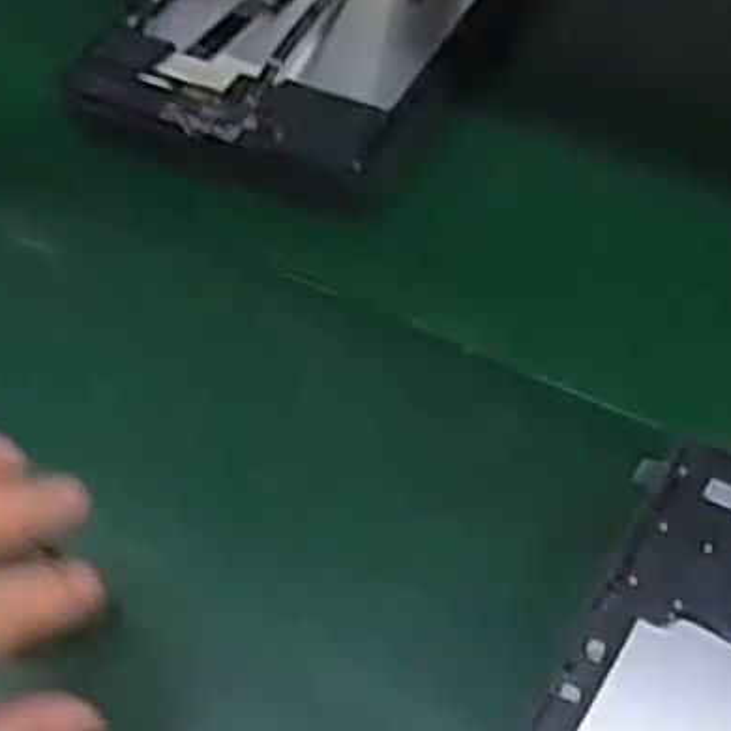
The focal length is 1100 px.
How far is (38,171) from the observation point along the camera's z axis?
0.495 m

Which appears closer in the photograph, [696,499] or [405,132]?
[696,499]

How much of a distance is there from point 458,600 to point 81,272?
0.216 m

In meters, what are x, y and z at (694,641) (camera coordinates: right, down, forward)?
(0.096, 0.080, 0.315)

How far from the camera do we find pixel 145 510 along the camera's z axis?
1.182 feet

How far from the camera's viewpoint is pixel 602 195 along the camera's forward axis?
631mm

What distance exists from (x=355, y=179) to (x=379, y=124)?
28 millimetres

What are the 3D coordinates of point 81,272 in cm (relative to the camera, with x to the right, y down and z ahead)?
(-11.8, -3.8, 45.9)

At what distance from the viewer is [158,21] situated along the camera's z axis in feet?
1.662

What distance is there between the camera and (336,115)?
0.457 m

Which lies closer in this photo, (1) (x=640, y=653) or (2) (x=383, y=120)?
(1) (x=640, y=653)

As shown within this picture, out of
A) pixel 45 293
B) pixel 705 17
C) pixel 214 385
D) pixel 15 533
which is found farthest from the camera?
pixel 705 17

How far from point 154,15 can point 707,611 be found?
1.173 ft

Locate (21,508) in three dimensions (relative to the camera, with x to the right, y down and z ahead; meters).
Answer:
(-0.094, 0.039, 0.297)

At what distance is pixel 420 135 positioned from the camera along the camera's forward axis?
0.477m

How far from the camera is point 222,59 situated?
0.491 metres

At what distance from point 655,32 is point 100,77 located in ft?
2.117

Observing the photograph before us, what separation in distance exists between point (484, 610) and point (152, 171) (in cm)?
23.9

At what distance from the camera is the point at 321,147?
17.74 inches

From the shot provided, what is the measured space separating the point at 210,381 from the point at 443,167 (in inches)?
6.05

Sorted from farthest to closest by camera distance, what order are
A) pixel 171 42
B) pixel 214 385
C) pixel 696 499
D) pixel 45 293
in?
pixel 171 42 → pixel 45 293 → pixel 214 385 → pixel 696 499

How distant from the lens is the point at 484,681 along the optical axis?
1.099 feet
